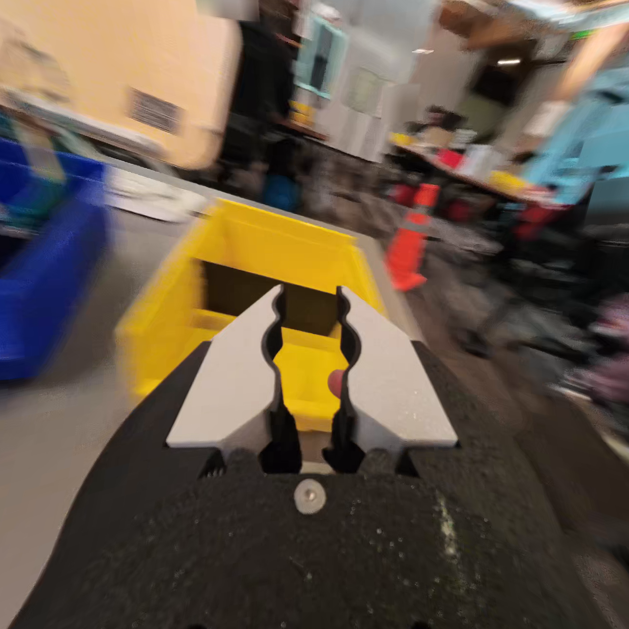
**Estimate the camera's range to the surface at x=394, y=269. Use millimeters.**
1961 millimeters

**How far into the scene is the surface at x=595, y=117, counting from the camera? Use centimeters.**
396.5 centimeters

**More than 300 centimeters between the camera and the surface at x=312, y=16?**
No

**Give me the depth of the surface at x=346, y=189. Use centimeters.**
382.8 centimeters

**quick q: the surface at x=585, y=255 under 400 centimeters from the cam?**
Yes

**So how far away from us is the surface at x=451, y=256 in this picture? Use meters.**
3.024 meters

